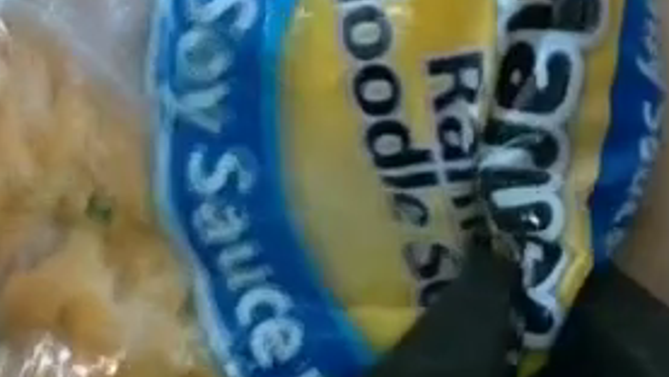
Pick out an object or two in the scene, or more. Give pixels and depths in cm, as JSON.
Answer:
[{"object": "blue-and-yellow Maruchan packet", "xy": [341, 68], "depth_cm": 9.8}]

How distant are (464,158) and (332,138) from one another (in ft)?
0.058

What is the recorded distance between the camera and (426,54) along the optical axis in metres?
0.093

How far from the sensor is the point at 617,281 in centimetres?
9.0

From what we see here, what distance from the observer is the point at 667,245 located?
98 mm

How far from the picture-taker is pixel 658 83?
88mm

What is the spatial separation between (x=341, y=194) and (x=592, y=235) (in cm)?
3.2

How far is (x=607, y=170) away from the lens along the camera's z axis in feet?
0.291

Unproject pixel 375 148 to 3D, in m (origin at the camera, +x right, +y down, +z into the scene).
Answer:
(0.005, -0.005, 0.098)

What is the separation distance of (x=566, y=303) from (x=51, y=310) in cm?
7.8

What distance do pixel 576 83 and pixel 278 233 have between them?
4.3 centimetres

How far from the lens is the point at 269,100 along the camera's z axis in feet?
0.340

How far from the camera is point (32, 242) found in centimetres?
12.8

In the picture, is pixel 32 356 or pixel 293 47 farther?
pixel 32 356

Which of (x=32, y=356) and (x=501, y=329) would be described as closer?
(x=501, y=329)

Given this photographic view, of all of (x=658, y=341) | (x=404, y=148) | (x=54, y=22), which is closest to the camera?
(x=658, y=341)

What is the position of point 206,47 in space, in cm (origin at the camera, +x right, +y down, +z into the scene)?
(-1.6, -1.9, 10.7)

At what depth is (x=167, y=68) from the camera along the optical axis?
0.111 meters
